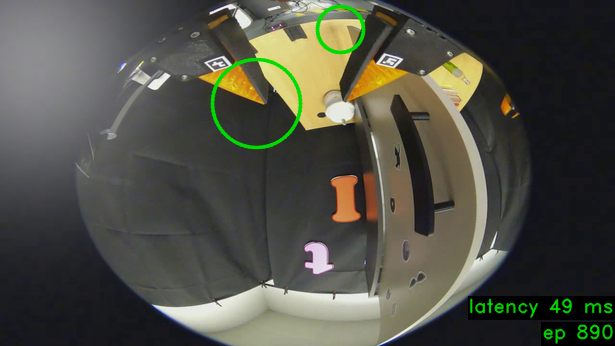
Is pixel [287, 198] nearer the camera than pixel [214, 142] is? nope
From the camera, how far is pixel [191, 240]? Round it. approx. 0.51 m
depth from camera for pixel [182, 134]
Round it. approx. 0.54 m
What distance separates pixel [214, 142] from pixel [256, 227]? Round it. approx. 0.71 m
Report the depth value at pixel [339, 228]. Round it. approx. 0.90 m
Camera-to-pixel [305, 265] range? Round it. approx. 0.91 m
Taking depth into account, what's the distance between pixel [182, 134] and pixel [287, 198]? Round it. approx. 0.82 m
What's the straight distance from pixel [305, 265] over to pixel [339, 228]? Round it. approx. 0.42 m
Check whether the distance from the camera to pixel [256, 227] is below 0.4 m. nope
